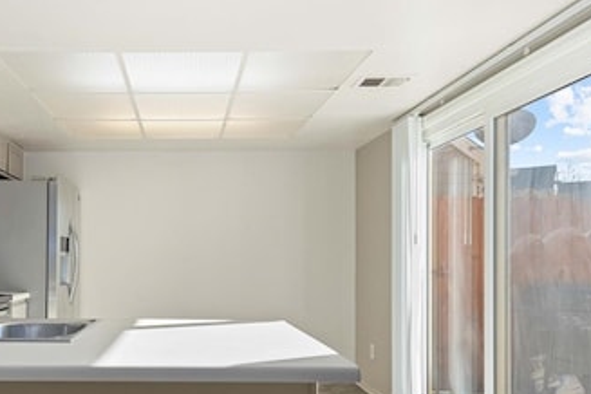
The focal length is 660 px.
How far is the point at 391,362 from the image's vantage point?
4908 millimetres

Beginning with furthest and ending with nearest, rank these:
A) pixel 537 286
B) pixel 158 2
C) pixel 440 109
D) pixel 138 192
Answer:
pixel 138 192 > pixel 440 109 > pixel 537 286 > pixel 158 2

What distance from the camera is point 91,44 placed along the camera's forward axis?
2.88 metres

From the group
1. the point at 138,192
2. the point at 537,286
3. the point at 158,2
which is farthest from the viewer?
the point at 138,192

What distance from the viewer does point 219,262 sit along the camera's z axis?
5.80m

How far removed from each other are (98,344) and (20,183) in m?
3.26

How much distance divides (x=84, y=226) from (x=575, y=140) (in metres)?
3.99

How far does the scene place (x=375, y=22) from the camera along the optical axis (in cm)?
279

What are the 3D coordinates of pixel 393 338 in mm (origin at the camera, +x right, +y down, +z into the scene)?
(669, 1002, 4757)

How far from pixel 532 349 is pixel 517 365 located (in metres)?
0.16

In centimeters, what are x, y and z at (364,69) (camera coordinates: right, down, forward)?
(33, -63, 349)

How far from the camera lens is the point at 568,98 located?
3034 millimetres

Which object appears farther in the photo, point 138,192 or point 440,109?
point 138,192

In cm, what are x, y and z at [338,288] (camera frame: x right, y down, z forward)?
(37, 82, 596)

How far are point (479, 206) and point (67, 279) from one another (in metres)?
2.91

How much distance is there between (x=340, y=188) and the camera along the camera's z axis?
19.8 feet

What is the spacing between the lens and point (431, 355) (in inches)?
178

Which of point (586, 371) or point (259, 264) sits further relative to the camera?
point (259, 264)

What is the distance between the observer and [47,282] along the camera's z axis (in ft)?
14.6

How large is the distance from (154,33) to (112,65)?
22.6 inches

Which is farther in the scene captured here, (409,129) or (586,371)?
(409,129)

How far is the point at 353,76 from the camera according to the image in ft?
11.9

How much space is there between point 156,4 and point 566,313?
6.89 feet
